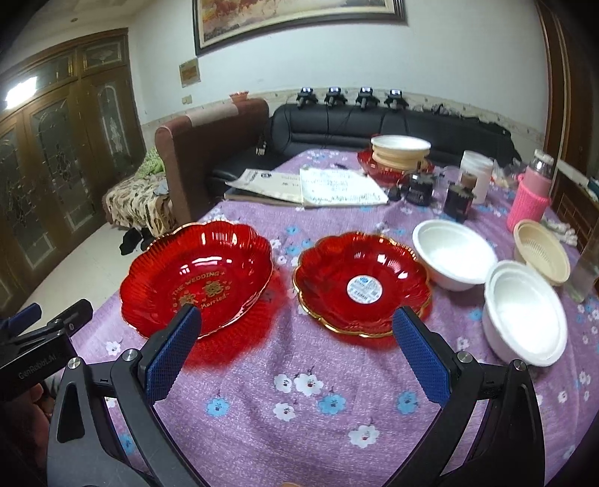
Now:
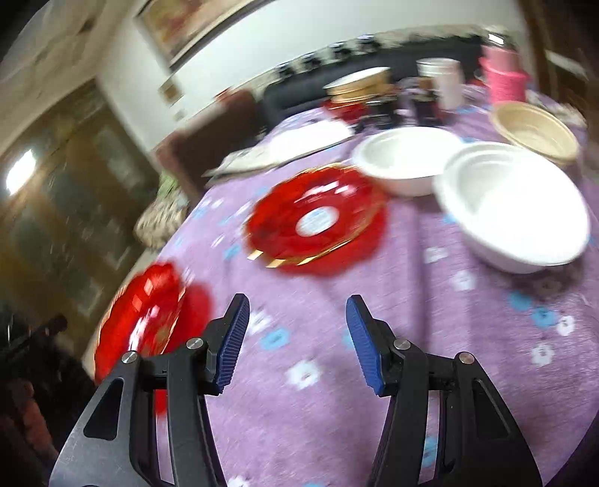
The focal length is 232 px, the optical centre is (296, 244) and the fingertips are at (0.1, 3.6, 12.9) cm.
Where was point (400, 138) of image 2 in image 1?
[445, 230]
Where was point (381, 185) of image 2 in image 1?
[429, 274]
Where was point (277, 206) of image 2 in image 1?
[323, 259]
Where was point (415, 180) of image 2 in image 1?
[460, 281]
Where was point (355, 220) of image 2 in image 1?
[403, 301]
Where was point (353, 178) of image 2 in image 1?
[404, 258]
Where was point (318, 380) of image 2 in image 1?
[377, 439]
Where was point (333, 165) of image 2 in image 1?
[386, 237]
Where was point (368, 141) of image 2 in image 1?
[420, 224]
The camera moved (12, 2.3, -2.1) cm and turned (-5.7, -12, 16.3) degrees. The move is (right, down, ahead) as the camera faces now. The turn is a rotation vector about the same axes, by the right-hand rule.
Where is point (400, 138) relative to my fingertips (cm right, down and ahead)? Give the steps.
Match in image 1: (445, 230)
Lens distortion: too large to triangulate
Depth ≈ 26.5 cm
Right of the camera ≈ 14.0 cm
Down from the camera ≈ -14.4 cm
Offset = (right, down, depth) − fingertips = (14.0, -14.4, 26.5) − (0.1, 3.6, 12.9) = (13.9, -18.0, 13.6) cm
If I closed now, would that point be between the fingertips? no
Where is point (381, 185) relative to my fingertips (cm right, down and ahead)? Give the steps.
Match in image 1: (429, 274)
Lens distortion: too large to triangulate
Depth ≈ 23.0 cm
Right of the camera ≈ 9.1 cm
Down from the camera ≈ -6.3 cm
Offset = (right, down, depth) − fingertips = (9.1, -6.3, 23.0) − (0.1, 3.6, 12.9) = (9.0, -9.9, 10.1) cm
If I closed now, would that point be between the fingertips? no
